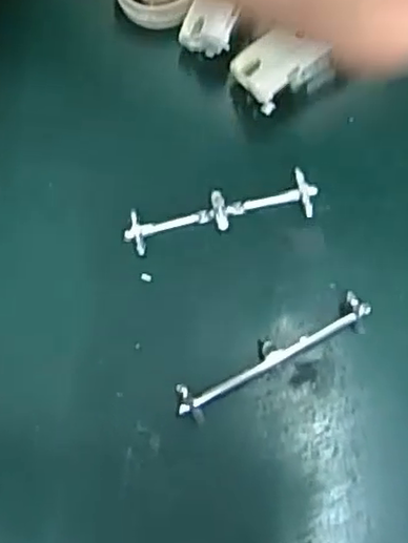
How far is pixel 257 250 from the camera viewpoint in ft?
0.851

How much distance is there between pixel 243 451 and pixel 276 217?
8.4 centimetres

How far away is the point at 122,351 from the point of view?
0.252m

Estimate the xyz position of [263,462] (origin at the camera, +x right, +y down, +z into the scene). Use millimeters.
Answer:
(20, 64, 241)

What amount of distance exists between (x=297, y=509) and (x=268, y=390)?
3.9 cm

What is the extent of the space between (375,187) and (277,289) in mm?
54

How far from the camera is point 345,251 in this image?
25.6 centimetres

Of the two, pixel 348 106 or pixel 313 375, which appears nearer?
pixel 313 375

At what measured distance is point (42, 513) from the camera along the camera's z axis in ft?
0.800

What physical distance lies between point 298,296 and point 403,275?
0.038 meters

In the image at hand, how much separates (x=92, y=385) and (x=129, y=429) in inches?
0.79

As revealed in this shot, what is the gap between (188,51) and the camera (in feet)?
0.925

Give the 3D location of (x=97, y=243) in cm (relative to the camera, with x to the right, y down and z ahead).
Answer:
(-4.0, -1.1, 26.1)

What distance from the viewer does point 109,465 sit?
0.804ft

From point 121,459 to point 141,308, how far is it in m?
0.053

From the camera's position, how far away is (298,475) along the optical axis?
239 millimetres

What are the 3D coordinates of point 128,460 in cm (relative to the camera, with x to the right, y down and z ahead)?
(-2.6, 6.5, 24.4)

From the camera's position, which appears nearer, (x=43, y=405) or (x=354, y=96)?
(x=43, y=405)

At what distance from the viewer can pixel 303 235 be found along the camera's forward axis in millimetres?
259

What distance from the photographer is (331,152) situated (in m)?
0.266
